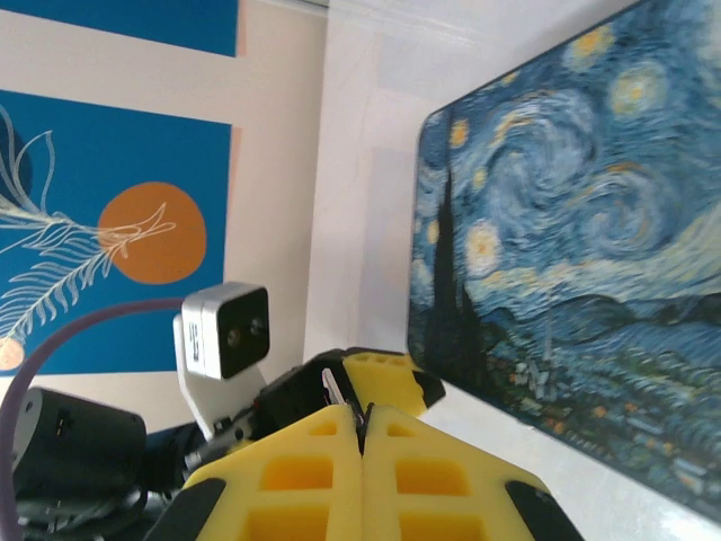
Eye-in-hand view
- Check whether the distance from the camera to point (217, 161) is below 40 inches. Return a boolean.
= True
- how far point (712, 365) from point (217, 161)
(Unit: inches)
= 29
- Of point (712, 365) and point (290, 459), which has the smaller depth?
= point (290, 459)
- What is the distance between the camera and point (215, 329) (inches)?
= 8
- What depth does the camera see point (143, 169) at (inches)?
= 27
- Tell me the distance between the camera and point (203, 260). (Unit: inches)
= 29
